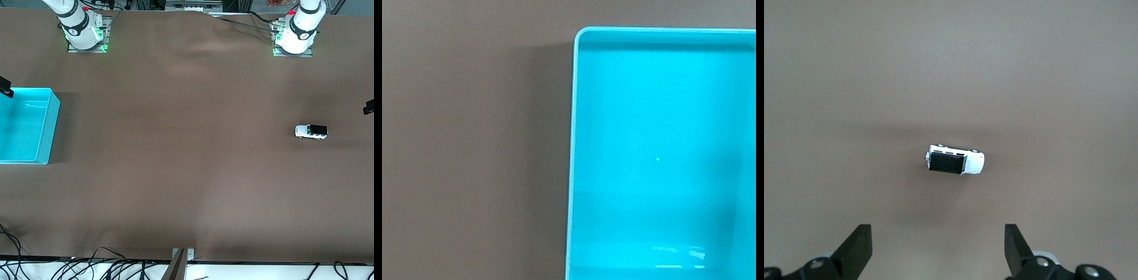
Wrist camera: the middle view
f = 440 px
[request] If you stretched a string from the surface at x=613, y=92 straight to the surface at x=511, y=132, how long would it be?
[reply] About 136 millimetres
[request] What's the depth to the surface at x=486, y=141?
[reply] About 551 millimetres
[request] What distance is the surface at x=511, y=132 from the camera at?
[reply] About 552 millimetres
